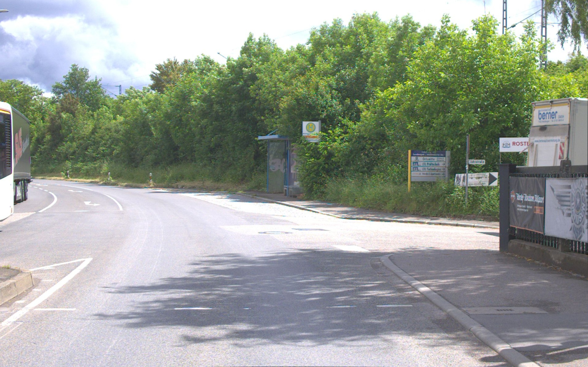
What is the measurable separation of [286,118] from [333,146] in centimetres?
1247

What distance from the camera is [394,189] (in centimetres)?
3710

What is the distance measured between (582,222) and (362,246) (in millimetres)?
6794

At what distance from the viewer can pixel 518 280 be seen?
1297cm

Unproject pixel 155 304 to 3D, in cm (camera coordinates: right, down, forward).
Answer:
(-147, 134, 1134)

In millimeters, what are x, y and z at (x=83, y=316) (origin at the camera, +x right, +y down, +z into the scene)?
(-2078, 1356, 10465)

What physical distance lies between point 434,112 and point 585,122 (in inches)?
406

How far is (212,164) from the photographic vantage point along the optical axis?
72982 mm

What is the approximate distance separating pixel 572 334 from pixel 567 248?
261 inches

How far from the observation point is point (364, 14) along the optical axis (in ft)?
170

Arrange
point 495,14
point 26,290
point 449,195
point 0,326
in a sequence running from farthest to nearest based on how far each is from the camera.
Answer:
point 495,14
point 449,195
point 26,290
point 0,326

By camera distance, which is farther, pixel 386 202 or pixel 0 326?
pixel 386 202

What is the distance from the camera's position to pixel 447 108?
3650 cm

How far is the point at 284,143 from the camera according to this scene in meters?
53.2

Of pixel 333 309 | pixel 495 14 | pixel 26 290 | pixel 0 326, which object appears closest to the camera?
pixel 0 326

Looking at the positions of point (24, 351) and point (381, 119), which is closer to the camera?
point (24, 351)

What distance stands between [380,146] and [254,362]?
115ft

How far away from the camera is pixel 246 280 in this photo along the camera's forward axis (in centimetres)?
1363

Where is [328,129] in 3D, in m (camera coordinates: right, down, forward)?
(1.61, -2.19, 45.97)

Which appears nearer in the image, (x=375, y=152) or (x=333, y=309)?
(x=333, y=309)

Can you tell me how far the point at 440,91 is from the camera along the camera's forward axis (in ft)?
118

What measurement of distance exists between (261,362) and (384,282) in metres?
5.36

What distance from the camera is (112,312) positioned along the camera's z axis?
10.8 m
